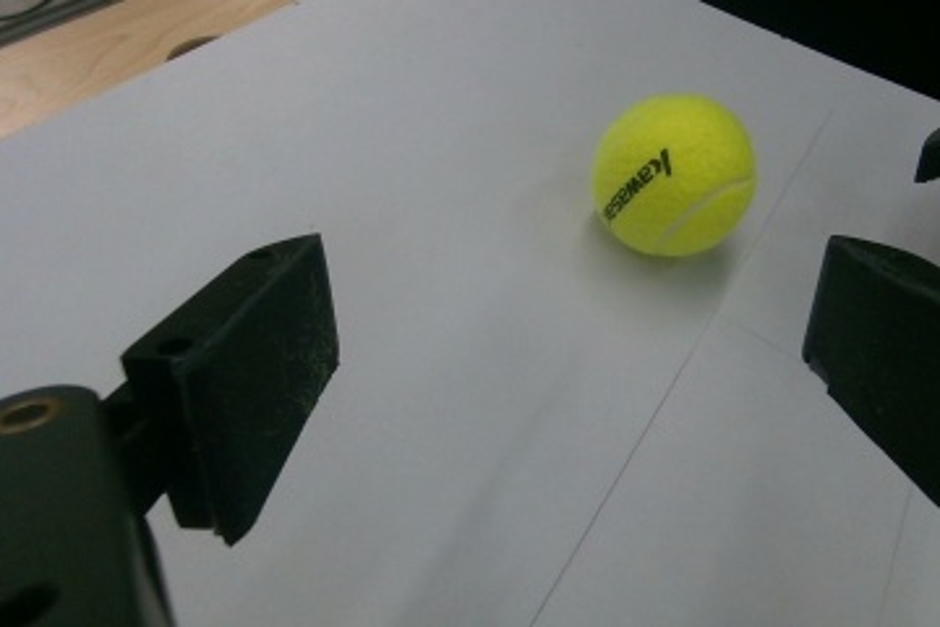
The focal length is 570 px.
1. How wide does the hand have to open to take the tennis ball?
2.4 inches
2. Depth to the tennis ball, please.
8.2 inches
